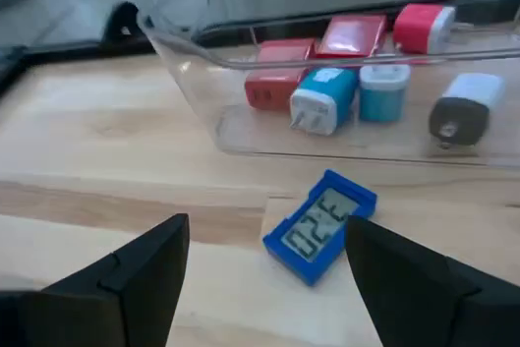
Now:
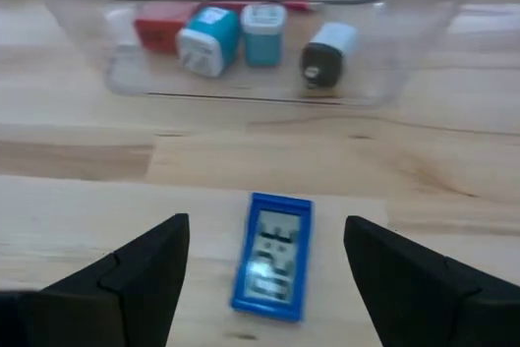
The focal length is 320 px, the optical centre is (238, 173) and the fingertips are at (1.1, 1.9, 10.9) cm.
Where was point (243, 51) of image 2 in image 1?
[357, 109]
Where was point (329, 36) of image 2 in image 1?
[469, 89]
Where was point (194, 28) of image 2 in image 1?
[307, 87]
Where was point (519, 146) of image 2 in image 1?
out of view
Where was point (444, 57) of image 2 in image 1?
out of view
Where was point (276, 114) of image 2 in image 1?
[403, 177]
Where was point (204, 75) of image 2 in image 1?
[318, 133]
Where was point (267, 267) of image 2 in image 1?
out of view
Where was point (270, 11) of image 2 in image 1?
[393, 66]
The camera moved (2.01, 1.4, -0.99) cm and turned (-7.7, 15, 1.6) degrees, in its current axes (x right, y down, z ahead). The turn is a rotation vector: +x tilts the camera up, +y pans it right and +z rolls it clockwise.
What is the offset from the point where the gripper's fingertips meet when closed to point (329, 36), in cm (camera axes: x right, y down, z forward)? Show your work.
Match in image 1: (469, 89)
Lens distortion: small
Without the rotation = (469, 89) rotated by (7.7, -15, -1.6) degrees = (364, 51)
Parallax in x = 364 − 329 = 35 px
Pixels from centre = 364 − 238 = 126 px
Depth = (focal length × move right − pixels from centre × move ahead) / parallax = (320 × 2.01 − 126 × (-0.99)) / 35 = (643.2 − (-124.74)) / 35 = 767.94 / 35 = 21.9 cm
Right of the camera = (x − centre x) × depth / focal length = (329 − 238) × 21.9 / 320 = 6.2 cm
Down from the camera = (y − centre y) × depth / focal length = (36 − 173) × 21.9 / 320 = -9.4 cm
From the fingertips = (right, down, depth) − fingertips = (6.2, -9.4, 21.9) − (1.1, 1.9, 10.9) = (5.1, -11.3, 11.0) cm
Is that point where the fingertips would close? no
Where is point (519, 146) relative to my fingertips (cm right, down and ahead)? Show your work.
Match in image 1: out of view, so can't triangulate
Depth ≈ 20.5 cm
Right of the camera ≈ 18.2 cm
Down from the camera ≈ -1.7 cm
From the fingertips = (right, down, depth) − fingertips = (18.2, -1.7, 20.5) − (1.1, 1.9, 10.9) = (17.1, -3.6, 9.6) cm
Is that point where the fingertips would close? no
